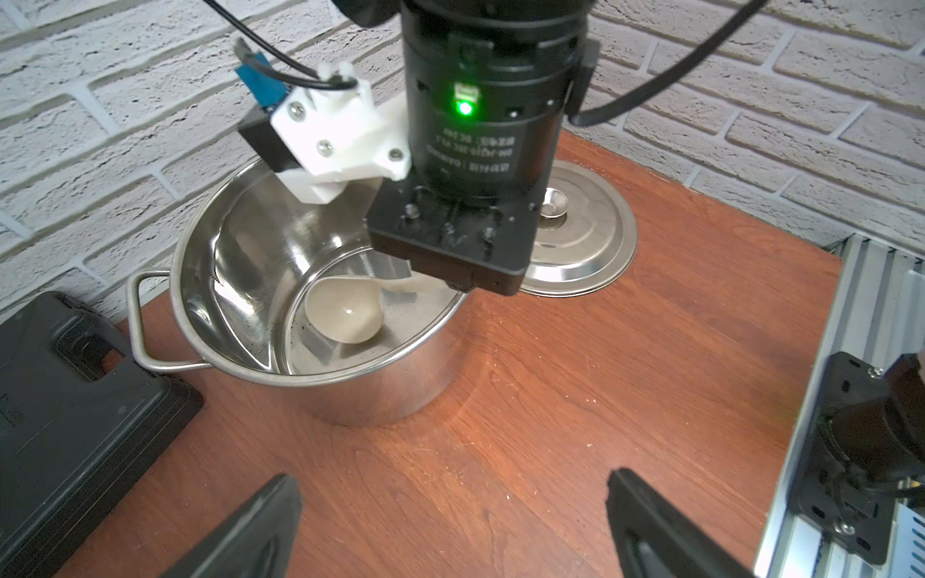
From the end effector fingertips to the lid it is 43 cm.
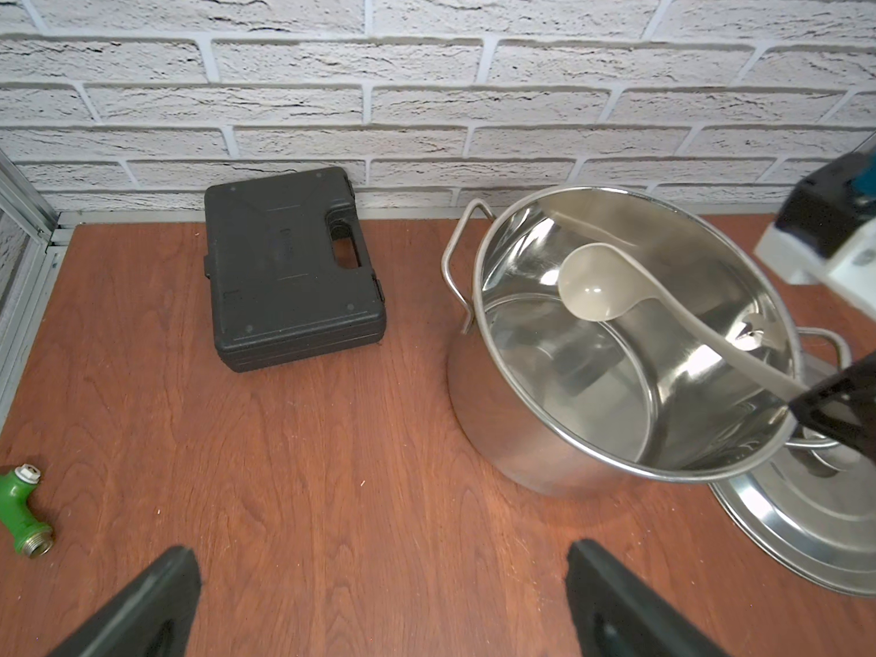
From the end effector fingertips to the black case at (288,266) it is 39 cm.
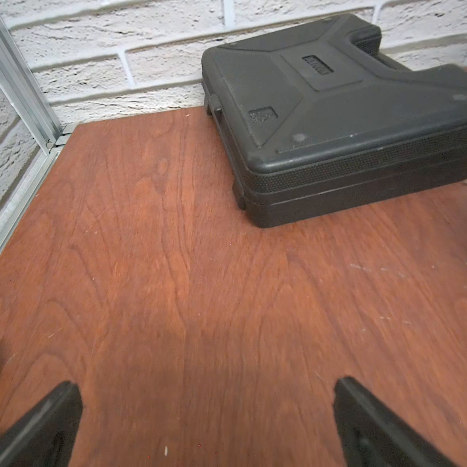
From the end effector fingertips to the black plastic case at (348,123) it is 18 cm.
